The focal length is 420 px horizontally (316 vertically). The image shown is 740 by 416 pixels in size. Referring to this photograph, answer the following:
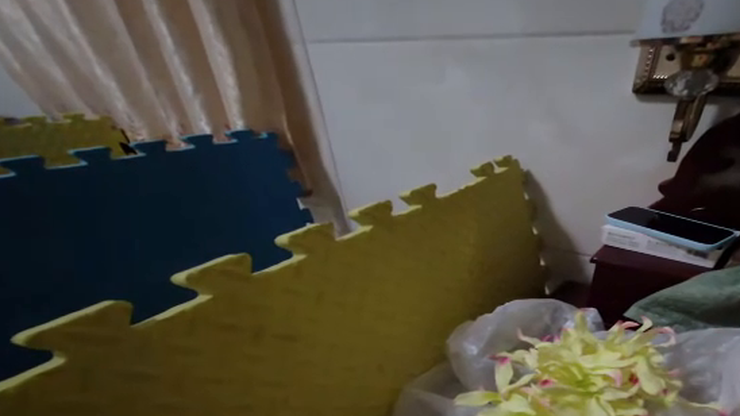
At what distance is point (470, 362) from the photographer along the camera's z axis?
1.281 ft

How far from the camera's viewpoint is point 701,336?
0.36m

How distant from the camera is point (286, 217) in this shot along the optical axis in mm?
1033

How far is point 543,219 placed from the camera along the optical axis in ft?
2.35

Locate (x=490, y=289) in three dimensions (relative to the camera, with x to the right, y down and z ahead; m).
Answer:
(0.166, 0.146, 0.571)

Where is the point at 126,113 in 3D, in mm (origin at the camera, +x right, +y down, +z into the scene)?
(-590, -284, 1407)

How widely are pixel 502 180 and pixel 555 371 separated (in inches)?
16.11

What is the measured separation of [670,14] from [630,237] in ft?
0.98

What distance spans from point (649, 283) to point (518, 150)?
13.77 inches

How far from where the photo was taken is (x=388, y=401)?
389 mm

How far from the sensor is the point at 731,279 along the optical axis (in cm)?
37.9

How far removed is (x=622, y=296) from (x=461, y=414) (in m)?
0.34

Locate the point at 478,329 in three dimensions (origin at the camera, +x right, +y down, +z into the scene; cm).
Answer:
(11.1, 16.8, 41.9)

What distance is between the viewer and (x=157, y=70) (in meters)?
1.14

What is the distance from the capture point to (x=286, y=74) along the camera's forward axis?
3.287 feet

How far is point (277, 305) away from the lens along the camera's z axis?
1.084 feet
